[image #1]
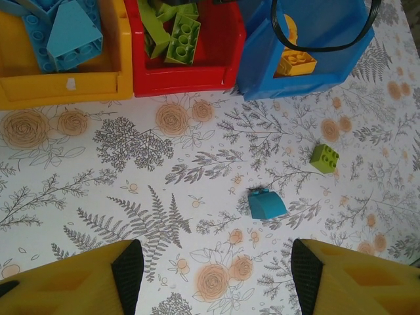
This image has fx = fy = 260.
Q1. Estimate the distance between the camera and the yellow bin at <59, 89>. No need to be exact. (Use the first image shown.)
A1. 23 centimeters

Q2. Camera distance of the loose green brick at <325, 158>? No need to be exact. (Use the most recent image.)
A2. 37 centimeters

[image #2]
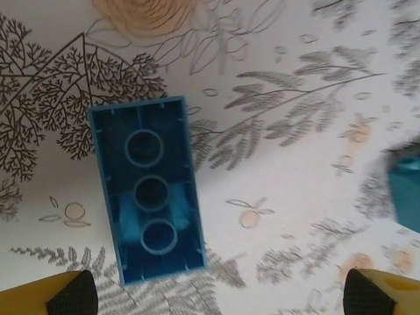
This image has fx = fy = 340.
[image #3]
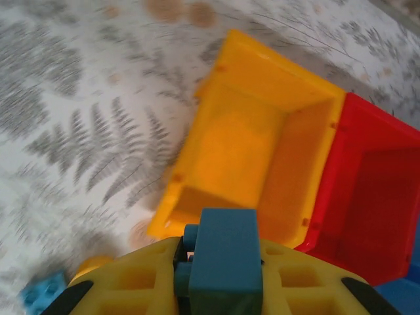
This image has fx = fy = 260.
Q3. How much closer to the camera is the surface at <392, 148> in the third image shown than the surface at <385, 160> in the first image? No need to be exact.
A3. 17 centimeters

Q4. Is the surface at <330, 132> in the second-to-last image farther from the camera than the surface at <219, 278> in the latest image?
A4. Yep

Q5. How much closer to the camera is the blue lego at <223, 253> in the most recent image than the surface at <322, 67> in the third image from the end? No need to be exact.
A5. 30 centimeters

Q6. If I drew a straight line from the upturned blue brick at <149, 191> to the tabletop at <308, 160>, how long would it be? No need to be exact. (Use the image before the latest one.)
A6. 7 centimeters

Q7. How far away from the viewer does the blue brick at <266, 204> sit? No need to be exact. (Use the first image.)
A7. 31 centimeters

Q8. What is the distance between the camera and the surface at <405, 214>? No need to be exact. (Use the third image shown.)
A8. 25 centimeters

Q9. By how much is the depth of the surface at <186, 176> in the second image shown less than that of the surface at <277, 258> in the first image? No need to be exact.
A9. 21 centimeters

